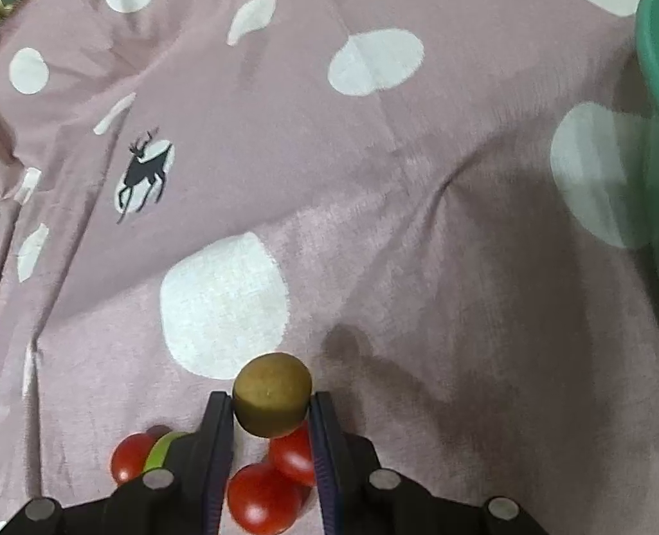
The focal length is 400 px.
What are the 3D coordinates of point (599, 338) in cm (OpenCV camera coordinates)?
(9.6, 2.2, 11.3)

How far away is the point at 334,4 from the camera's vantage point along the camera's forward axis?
27.8 centimetres

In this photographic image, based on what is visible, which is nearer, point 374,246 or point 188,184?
point 374,246

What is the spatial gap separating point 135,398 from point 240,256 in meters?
0.100

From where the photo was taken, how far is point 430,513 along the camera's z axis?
0.217 ft

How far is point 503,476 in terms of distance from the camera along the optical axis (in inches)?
3.89

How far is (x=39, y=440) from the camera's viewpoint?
0.189 metres

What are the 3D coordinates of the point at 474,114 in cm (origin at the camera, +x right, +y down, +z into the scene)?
(7.6, -7.8, 18.2)

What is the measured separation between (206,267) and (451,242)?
107 millimetres

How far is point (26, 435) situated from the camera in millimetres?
186

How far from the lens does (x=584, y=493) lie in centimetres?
8.8

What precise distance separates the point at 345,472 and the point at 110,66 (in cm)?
50.3

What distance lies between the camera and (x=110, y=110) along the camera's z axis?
0.401 metres

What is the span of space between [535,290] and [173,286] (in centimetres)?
15.7

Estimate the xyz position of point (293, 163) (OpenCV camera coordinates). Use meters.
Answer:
(-0.019, -0.060, 0.220)

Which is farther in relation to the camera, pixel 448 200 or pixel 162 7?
pixel 162 7

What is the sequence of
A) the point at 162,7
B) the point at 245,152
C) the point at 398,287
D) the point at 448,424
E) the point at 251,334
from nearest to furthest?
1. the point at 448,424
2. the point at 398,287
3. the point at 251,334
4. the point at 245,152
5. the point at 162,7

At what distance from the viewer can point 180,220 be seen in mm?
239

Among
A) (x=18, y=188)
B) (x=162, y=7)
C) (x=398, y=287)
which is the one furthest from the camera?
(x=18, y=188)

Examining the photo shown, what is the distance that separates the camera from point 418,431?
12.7 cm

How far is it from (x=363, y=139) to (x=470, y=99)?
6.4 cm

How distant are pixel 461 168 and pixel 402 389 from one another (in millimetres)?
84
